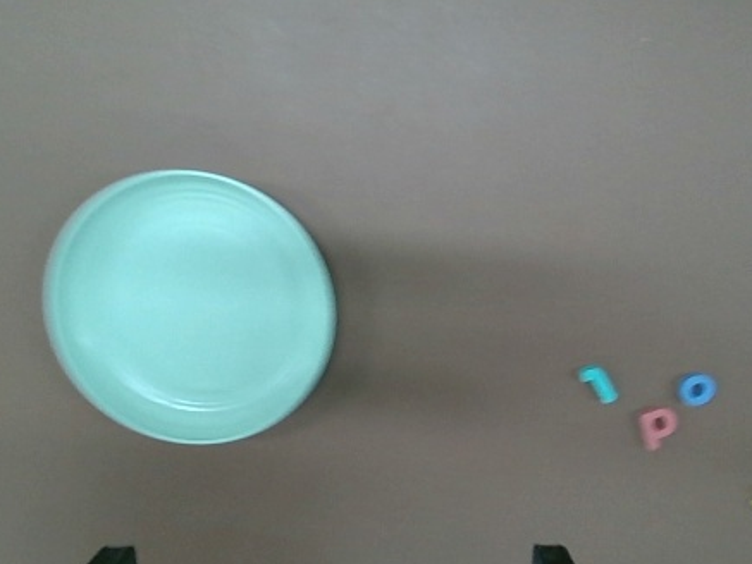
In the left-right direction, the green plate at (190, 306) is displaced from the claw by 5.0 in left.
The TCP, moving up or down in the tool frame to center on the green plate at (190, 306), needs to go 1.4 in up.
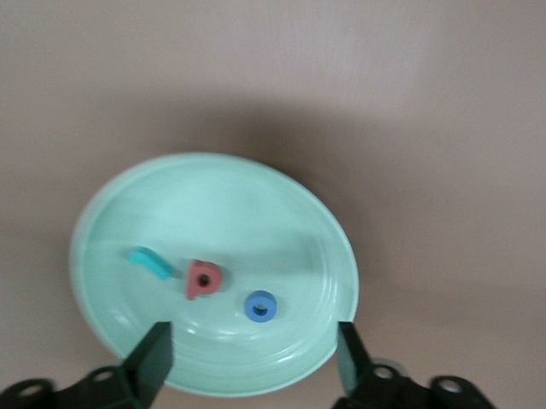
In the left-right direction, the green plate at (213, 183) is displaced from the claw by 1.2 in left.
The TCP, moving up or down in the tool frame to center on the green plate at (213, 183), needs to go 2.9 in up.
